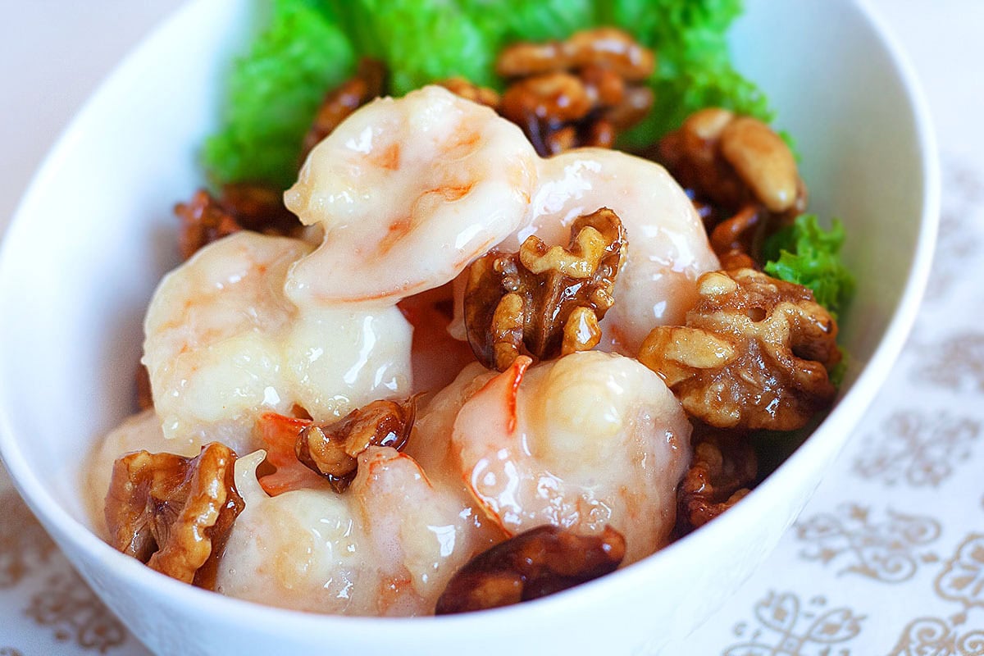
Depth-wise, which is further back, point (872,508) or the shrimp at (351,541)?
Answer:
Point (872,508) is the farther one.
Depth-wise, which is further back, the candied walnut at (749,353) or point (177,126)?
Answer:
Point (177,126) is the farther one.
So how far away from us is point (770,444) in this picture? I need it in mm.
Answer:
Approximately 265 mm.
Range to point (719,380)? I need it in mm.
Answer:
Estimated at 247 mm.
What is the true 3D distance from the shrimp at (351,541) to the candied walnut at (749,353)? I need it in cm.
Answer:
Somewhere around 7.2 cm.
